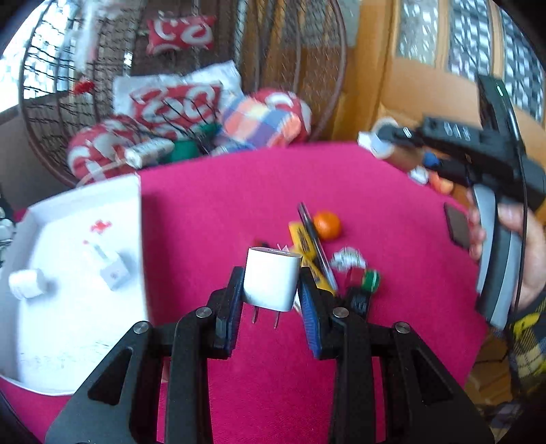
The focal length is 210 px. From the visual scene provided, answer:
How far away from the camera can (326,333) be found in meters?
0.070

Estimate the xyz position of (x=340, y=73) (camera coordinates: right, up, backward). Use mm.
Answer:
(225, 477, -519)

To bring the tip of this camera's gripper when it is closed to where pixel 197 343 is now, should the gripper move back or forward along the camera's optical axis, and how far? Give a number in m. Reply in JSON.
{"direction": "back", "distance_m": 0.072}

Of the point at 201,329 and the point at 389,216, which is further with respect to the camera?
the point at 389,216

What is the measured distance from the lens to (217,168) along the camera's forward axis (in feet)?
1.326

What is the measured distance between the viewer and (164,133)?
0.647 metres

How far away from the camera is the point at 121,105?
56.6cm

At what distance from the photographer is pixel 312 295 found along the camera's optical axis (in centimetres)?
9.0

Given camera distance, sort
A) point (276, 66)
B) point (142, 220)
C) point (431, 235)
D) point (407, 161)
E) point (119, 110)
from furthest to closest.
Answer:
point (276, 66)
point (119, 110)
point (431, 235)
point (142, 220)
point (407, 161)

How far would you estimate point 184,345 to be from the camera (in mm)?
57

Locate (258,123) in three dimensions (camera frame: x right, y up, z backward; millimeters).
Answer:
(-32, 282, -544)

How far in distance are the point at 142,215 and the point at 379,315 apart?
34.5cm

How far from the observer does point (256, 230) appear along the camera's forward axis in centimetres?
28.2

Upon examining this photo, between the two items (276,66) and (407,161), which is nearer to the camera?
(407,161)

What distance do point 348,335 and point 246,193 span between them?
0.302 m

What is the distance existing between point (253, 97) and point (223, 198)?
47.7 centimetres

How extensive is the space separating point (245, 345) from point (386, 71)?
32.53 inches

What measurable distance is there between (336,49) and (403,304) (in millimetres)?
742

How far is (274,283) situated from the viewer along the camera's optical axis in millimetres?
100

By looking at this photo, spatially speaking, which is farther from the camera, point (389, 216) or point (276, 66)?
point (276, 66)

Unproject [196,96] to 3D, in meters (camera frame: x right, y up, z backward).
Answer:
(-0.296, 0.506, -0.692)

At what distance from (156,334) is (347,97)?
33.42 inches

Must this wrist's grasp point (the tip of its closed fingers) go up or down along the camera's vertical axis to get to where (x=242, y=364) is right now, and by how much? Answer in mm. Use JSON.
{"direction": "down", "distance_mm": 87}

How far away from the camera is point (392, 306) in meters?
0.203

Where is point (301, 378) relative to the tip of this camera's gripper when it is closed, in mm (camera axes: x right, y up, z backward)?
(27, -100, -14)

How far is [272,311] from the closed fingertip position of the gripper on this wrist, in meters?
0.083

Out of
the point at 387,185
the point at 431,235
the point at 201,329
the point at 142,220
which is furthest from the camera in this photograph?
the point at 387,185
